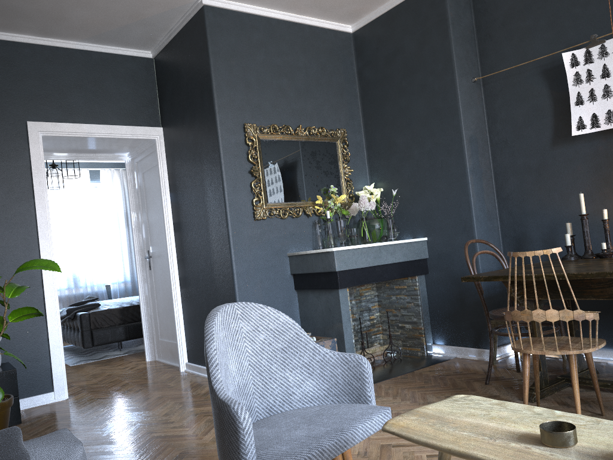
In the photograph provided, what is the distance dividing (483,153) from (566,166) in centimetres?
64

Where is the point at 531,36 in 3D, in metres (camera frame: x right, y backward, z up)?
(1.63, -3.85, 1.47)

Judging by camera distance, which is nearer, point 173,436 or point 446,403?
point 446,403

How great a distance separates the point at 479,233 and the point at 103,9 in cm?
337

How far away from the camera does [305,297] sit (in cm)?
426

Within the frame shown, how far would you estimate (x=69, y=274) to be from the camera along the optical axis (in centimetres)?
862

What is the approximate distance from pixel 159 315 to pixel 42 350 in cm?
139

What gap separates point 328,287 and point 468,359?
1.22m

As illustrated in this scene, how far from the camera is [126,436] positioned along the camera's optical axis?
3132 mm

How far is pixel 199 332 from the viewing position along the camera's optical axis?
15.3 ft

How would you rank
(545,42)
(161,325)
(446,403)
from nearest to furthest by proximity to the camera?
1. (446,403)
2. (545,42)
3. (161,325)

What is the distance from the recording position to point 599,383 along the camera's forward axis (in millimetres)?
2942

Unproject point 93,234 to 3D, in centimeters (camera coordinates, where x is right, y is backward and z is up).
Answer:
(-357, -890, 7)

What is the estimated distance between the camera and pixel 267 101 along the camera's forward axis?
14.3 feet

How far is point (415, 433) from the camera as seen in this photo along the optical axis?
1.14 metres

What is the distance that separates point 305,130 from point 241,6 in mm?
1104

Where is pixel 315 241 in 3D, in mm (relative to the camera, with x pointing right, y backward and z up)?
(78, -4437, -27)

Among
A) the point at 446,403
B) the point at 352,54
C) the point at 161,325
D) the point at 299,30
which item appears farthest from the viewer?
the point at 161,325

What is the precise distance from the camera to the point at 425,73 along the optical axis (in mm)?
4287

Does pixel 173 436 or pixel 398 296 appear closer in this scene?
pixel 173 436

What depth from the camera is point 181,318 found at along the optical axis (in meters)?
4.91

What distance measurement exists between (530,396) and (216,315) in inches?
79.7

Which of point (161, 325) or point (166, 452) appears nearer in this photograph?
point (166, 452)
